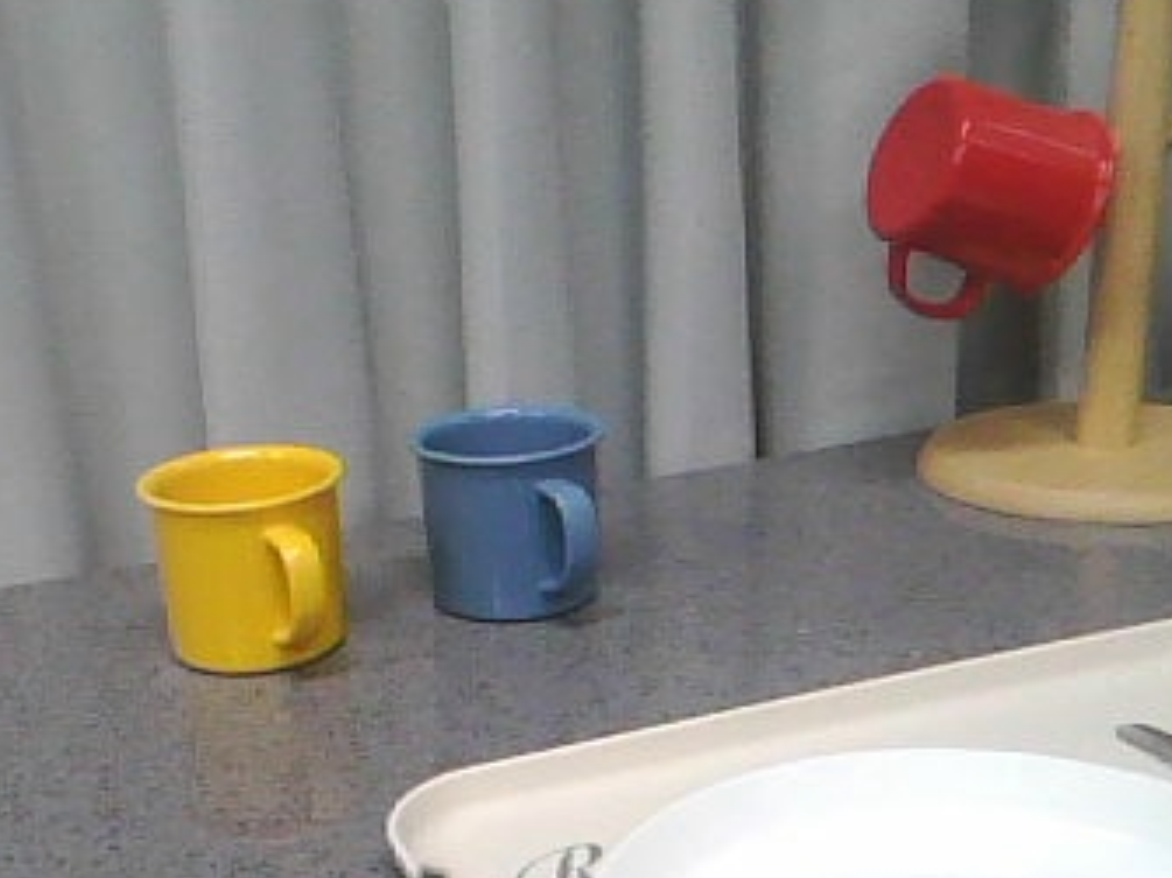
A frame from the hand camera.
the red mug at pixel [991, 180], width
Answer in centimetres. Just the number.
9.4
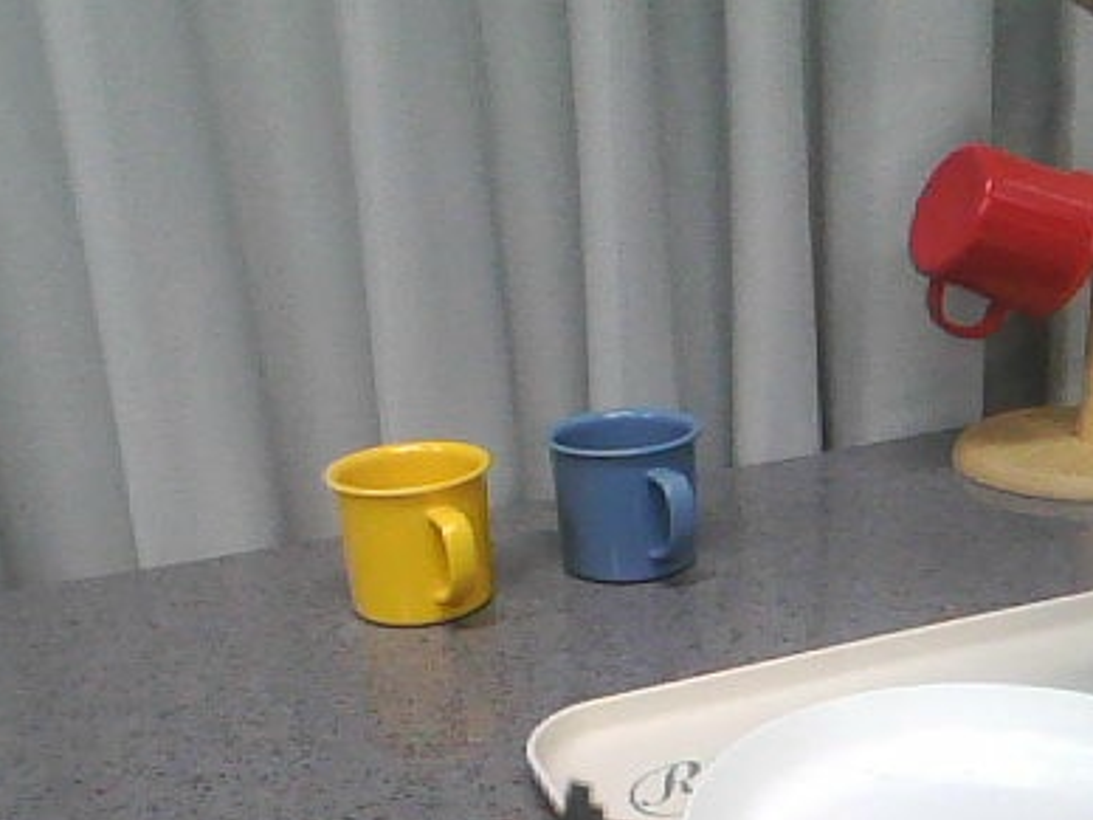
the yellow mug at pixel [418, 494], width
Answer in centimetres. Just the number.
6.6
